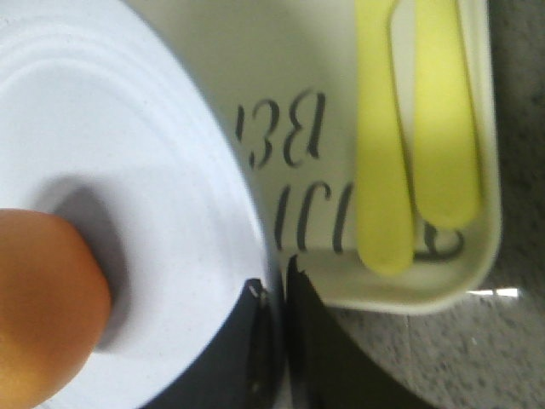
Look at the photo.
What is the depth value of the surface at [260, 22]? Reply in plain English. Seen from the camera, the surface at [260, 22] lies at a depth of 19.6 centimeters.
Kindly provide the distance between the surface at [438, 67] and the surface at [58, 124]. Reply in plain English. A straight line from the surface at [438, 67] to the surface at [58, 124] would be 14.3 centimeters long.
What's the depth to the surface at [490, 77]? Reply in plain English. The distance between the lens and the surface at [490, 77] is 14.5 centimeters.
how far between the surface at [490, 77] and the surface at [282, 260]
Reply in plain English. The 3D distance between the surface at [490, 77] and the surface at [282, 260] comes to 11.1 centimeters.
